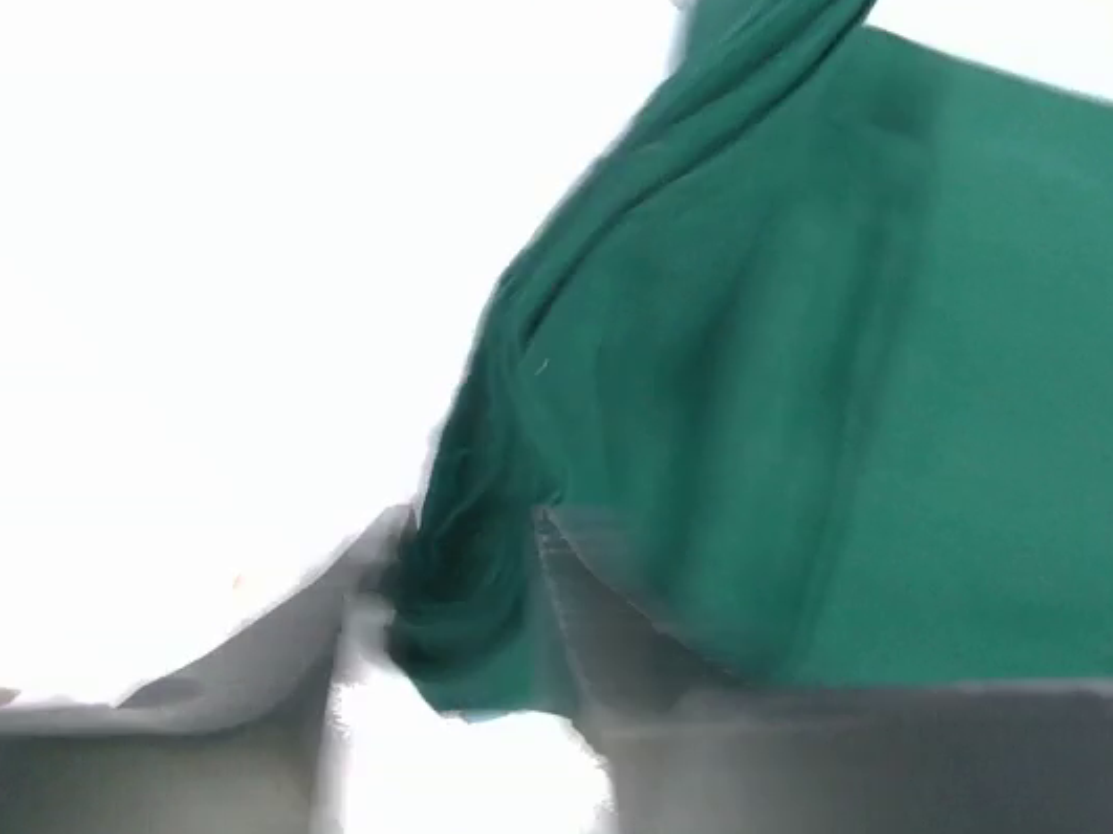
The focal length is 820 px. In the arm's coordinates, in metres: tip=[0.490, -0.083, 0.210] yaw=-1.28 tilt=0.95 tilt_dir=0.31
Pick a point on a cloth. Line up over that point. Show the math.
Cloth: pixel (833, 334)
Spot straight below the gripper: (501, 490)
Gap right in the image ≈ 0.130 m
Gap up in the image ≈ 0.060 m
Image right, in the arm's axes = (cos(yaw), sin(yaw)) = (cos(-1.28), sin(-1.28)) = (0.287, -0.958)
Image up, in the arm's axes = (-sin(yaw), cos(yaw)) = (0.958, 0.287)
Move = gap right × image right + gap up × image up = 0.130 × (0.287, -0.958) + 0.060 × (0.958, 0.287) = (0.095, -0.107) m
New position = tip + move = (0.490, -0.083) + (0.095, -0.107) = (0.585, -0.190) m
Distance to move = √(0.095² + (-0.107)²) = 0.143 m
Lined up already (within 0.02 m)? 0.143 ≥ 0.02, so no
